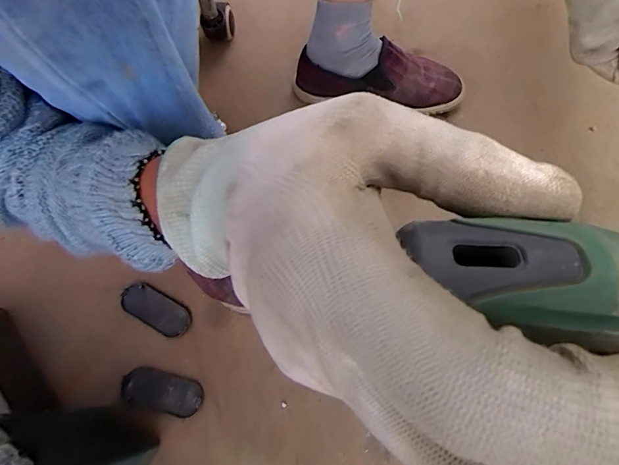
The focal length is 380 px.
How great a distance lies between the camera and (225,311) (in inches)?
17.08

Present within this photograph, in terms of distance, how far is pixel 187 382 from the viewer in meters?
0.412

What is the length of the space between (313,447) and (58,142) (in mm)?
356

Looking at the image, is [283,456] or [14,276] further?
[14,276]

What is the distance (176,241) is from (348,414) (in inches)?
13.11

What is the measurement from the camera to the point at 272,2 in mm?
625

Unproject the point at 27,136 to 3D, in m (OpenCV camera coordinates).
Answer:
(-0.156, -0.053, 0.208)

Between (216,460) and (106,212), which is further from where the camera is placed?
(216,460)

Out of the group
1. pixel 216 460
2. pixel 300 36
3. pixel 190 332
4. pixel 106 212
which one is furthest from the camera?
pixel 300 36

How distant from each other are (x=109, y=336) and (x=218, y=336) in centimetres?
12.6

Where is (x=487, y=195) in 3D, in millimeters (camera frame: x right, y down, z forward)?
(42, -9, 89)

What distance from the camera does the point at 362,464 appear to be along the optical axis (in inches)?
14.93

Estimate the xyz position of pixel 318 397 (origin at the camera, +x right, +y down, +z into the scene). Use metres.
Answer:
(0.009, 0.177, 0.405)

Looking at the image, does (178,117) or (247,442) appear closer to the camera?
(178,117)

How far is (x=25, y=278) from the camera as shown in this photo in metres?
0.458

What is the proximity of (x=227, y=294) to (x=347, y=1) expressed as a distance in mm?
367

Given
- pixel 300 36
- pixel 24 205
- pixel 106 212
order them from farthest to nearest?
pixel 300 36
pixel 24 205
pixel 106 212

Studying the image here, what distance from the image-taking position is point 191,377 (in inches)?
16.39

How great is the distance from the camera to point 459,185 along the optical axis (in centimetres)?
9.1

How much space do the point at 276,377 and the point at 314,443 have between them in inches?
2.98

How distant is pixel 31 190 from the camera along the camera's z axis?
20.1 centimetres

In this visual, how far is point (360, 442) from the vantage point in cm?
38.4

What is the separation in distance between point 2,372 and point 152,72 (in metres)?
0.341
